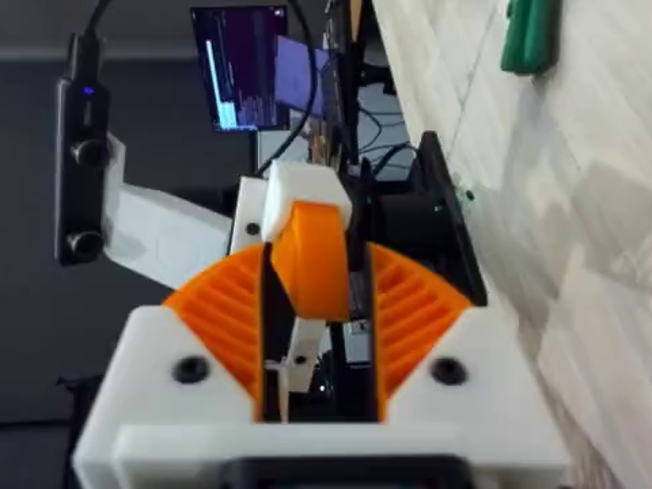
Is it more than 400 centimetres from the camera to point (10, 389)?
Nope.
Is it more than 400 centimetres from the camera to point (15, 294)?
Nope.
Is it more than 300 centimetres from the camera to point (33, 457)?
Nope.
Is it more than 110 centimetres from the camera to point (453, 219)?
Nope.
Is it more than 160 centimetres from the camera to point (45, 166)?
Yep.
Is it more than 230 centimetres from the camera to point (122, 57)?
Yep.
